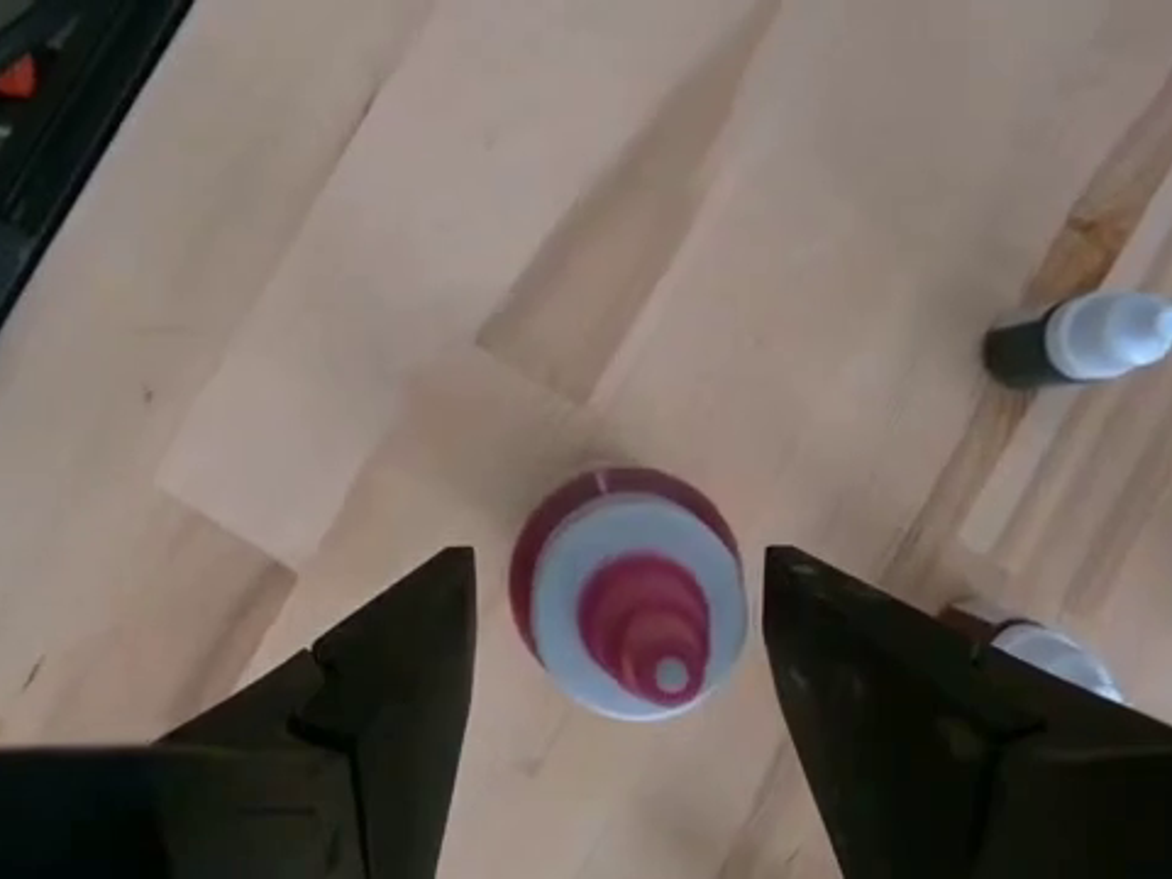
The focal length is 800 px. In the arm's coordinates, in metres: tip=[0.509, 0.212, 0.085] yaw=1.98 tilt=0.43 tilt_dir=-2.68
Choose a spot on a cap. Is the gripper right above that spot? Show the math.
Cap: at (631, 594)
Where the gripper would land: (633, 579)
Gap right in the image ≈ -0.002 m
Gap up in the image ≈ 0.001 m
Image right, in the arm's axes = (cos(yaw), sin(yaw)) = (cos(1.98), sin(1.98)) = (-0.398, 0.917)
Image up, in the arm's axes = (-sin(yaw), cos(yaw)) = (-0.917, -0.398)
Move = gap right × image right + gap up × image up = -0.002 × (-0.398, 0.917) + 0.001 × (-0.917, -0.398) = (0.000, -0.002) m
New position = tip + move = (0.509, 0.212) + (0.000, -0.002) = (0.509, 0.210) m
Length of the move = √(0.000² + (-0.002)²) = 0.002 m
Lined up (within 0.02 m)? 0.002 < 0.02, so yes
